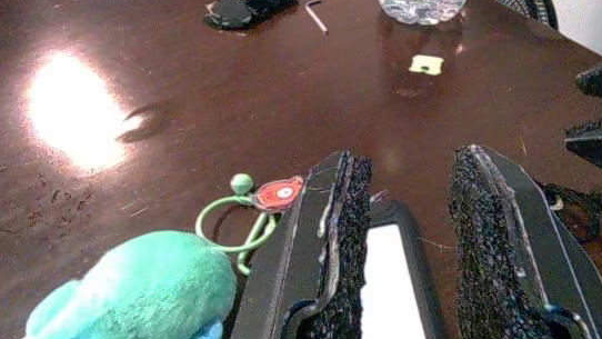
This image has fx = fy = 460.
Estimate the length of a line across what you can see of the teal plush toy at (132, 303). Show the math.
Physical size ~ 8.1 cm
Edge pixels: (39, 303), (232, 303)
Size in the image = 232 - 39 = 193 px
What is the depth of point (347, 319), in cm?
7.3
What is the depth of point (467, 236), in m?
0.091
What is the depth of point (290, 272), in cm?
7.0
